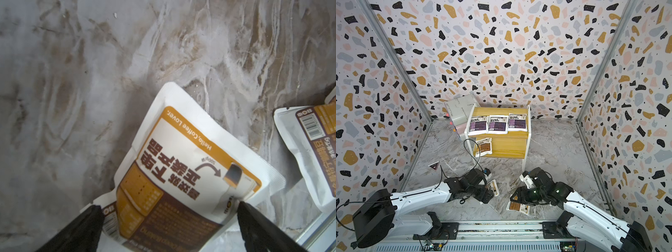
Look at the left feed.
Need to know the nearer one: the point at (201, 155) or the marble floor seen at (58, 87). The point at (201, 155).
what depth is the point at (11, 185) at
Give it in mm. 100 mm.
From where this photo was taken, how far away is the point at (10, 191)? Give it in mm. 100 mm.
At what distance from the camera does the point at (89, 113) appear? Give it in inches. 4.4 in.
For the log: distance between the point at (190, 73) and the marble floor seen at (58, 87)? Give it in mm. 105 mm.
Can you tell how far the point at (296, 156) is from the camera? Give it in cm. 13.4 cm.
